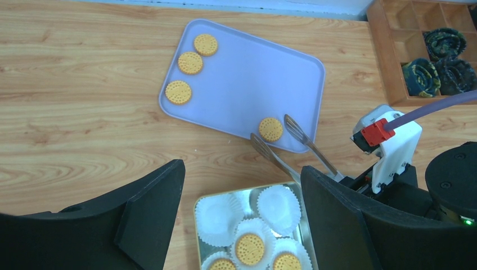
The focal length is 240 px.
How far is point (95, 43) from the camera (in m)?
0.456
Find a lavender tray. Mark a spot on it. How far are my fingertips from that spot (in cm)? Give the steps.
Where the fingertips would meet: at (241, 167), depth ≈ 14.9 cm
Lavender tray: at (253, 73), depth ≈ 50.1 cm
Ahead = object depth - fingertip depth = 50.1 - 14.9 = 35.2 cm
Right of the fingertips ≈ 2.4 cm
Down from the fingertips ≈ -14.9 cm
Straight-line distance = sqrt(ahead^2 + right^2 + down^2) = sqrt(35.2^2 + 2.4^2 + (-14.9)^2) = 38.3 cm
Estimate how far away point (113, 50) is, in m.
0.460
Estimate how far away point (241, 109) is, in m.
0.476
